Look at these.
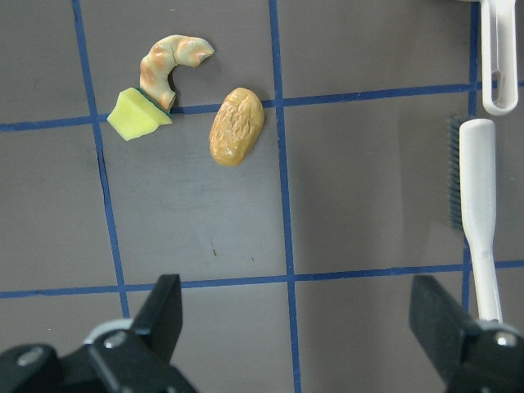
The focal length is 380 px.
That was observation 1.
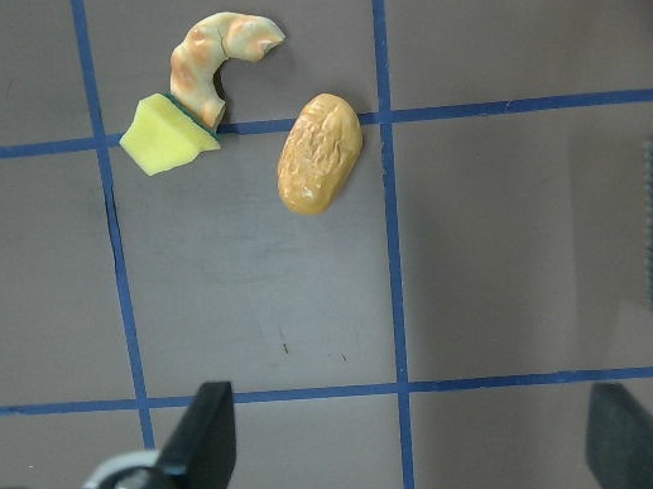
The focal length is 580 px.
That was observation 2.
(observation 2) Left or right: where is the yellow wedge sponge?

left

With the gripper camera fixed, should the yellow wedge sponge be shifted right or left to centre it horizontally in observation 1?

right

